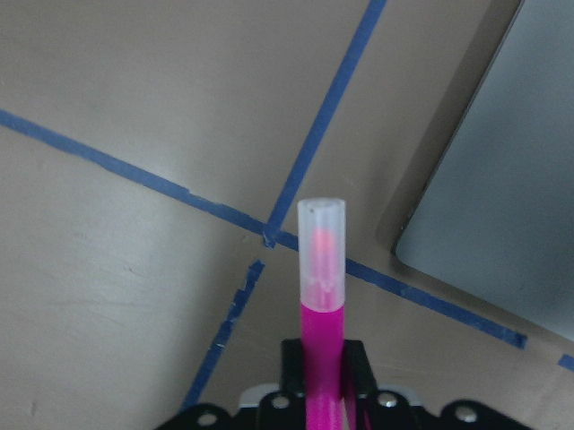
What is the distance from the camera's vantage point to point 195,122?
27.5cm

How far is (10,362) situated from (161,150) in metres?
0.192

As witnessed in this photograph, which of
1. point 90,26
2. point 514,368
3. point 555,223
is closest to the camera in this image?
point 90,26

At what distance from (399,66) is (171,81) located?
0.149 m

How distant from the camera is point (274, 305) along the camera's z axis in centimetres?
29.8

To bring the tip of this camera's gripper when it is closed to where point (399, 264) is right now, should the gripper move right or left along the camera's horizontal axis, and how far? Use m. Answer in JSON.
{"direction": "right", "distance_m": 0.066}

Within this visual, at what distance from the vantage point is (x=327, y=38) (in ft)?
0.880

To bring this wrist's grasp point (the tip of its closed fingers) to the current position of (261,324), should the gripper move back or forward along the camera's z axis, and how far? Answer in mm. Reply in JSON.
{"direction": "forward", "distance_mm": 140}

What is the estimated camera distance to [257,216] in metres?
0.287

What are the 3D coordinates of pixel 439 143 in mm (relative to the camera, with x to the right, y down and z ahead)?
(101, -49, 281)

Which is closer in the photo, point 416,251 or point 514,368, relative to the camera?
point 416,251

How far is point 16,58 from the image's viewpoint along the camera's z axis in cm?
26.5

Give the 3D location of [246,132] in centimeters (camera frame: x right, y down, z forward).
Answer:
(-2.9, -5.6, 27.7)

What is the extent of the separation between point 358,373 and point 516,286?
0.689 ft

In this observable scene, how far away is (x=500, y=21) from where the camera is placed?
268mm

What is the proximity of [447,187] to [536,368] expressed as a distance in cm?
15.8

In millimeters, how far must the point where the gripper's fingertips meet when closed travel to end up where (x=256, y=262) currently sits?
139

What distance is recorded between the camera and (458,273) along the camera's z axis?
0.947 feet

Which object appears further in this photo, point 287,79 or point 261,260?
point 261,260

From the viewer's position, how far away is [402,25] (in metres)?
0.268

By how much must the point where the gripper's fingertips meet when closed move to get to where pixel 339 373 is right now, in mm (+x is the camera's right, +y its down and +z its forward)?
(4, -5, -21)

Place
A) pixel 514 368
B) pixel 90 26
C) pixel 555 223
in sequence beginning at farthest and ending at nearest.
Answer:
pixel 514 368 → pixel 555 223 → pixel 90 26

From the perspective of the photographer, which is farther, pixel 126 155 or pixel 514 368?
pixel 514 368

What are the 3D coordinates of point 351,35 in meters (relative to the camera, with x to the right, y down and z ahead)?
(0.040, -0.117, 0.268)

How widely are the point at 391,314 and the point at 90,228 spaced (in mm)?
220

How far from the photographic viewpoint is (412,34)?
0.882 ft

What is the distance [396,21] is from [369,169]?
9.6cm
